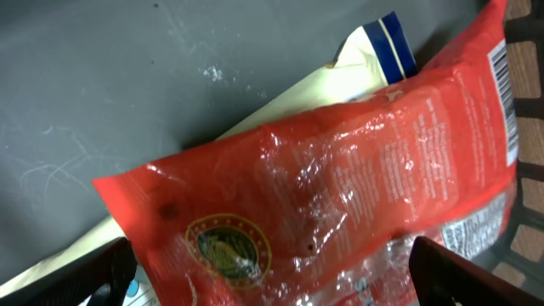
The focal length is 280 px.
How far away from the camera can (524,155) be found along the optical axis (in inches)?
5.20

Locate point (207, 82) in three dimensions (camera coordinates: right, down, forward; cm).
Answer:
(-2.8, -3.1, 11.9)

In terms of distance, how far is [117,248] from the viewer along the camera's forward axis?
86 millimetres

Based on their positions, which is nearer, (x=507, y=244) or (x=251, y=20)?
(x=251, y=20)

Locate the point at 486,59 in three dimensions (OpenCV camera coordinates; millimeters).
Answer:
(78, -34, 99)

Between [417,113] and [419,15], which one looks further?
[419,15]

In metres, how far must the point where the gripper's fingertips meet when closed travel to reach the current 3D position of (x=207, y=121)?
0.06

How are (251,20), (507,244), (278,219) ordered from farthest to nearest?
(507,244)
(251,20)
(278,219)

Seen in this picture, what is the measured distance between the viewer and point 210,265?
0.09m

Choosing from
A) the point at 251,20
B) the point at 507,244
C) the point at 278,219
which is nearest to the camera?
the point at 278,219

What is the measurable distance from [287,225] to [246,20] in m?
0.09

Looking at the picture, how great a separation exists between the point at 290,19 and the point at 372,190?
79 millimetres

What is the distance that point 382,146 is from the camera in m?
0.09

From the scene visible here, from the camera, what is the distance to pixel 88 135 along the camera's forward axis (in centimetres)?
11.7

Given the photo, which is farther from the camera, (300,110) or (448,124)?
(300,110)

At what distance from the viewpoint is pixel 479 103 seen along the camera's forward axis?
99 millimetres

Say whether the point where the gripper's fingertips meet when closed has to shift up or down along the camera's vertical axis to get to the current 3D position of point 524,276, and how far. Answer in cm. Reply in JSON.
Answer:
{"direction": "down", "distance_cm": 3.1}

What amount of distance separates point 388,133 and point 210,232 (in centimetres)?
6.5

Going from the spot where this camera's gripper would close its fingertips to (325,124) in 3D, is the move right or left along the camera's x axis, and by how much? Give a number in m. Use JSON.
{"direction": "right", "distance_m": 0.018}

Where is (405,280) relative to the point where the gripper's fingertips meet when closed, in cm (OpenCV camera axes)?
(5.3, 1.6, 1.1)

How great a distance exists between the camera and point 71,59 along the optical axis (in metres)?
0.11

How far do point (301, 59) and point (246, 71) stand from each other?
2.5 cm

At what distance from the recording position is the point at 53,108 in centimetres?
11.2

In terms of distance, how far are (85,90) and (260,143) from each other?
3.24 inches

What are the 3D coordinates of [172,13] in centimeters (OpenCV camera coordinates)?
(-4.0, -5.6, 11.0)

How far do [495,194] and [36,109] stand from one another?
0.626 ft

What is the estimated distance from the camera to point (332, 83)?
122mm
